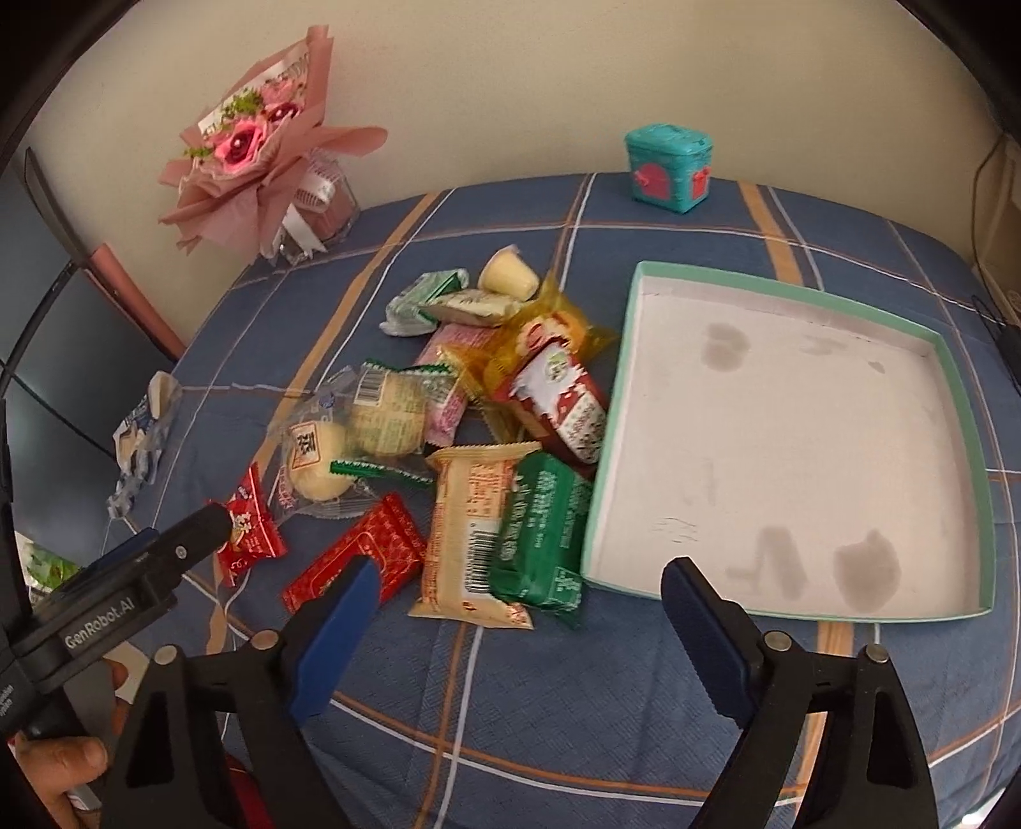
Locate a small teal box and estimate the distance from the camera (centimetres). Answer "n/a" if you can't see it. (667, 169), 30.0cm
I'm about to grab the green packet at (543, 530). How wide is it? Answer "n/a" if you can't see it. 4.2cm
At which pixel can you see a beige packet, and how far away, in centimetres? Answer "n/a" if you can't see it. (473, 530), 19.3cm
